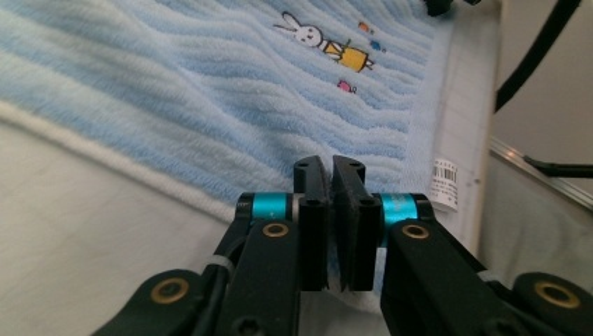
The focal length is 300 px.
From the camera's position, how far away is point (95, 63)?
0.11m

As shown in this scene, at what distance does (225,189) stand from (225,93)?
5.3cm

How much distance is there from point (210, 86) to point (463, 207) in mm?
122

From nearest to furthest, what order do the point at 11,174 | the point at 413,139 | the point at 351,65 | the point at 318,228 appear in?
1. the point at 318,228
2. the point at 11,174
3. the point at 413,139
4. the point at 351,65

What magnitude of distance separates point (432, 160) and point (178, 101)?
0.11 m

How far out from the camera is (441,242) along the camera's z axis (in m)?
0.07

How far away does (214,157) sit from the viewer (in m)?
0.10

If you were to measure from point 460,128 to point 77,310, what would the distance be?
0.18 m

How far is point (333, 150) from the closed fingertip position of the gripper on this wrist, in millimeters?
17

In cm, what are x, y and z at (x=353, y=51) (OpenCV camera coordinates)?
(3.2, -6.7, 17.4)

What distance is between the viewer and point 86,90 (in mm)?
100

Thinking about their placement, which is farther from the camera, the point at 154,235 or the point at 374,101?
the point at 374,101

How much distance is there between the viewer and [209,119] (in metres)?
0.10

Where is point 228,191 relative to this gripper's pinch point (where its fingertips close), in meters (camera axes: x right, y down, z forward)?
(-0.031, 0.000, -0.017)

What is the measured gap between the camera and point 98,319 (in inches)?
3.30

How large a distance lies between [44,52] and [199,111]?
0.250 ft

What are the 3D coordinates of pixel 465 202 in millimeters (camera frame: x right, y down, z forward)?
(76, 15, 136)

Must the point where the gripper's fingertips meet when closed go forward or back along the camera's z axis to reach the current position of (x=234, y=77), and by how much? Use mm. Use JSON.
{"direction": "forward", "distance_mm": 21}

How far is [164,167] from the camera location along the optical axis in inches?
3.71

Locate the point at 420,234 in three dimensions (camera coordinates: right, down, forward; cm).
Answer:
(2.9, 1.5, 7.0)

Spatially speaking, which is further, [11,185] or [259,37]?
[259,37]

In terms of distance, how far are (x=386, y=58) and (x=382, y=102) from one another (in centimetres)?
3.9

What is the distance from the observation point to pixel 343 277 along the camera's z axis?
0.08 meters

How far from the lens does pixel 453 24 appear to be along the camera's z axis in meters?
0.23

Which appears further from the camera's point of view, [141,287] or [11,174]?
[11,174]

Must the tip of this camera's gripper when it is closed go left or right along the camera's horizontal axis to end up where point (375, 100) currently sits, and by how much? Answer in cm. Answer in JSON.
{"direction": "right", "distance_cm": 3.1}

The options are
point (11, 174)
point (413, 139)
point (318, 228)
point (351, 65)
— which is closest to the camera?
point (318, 228)
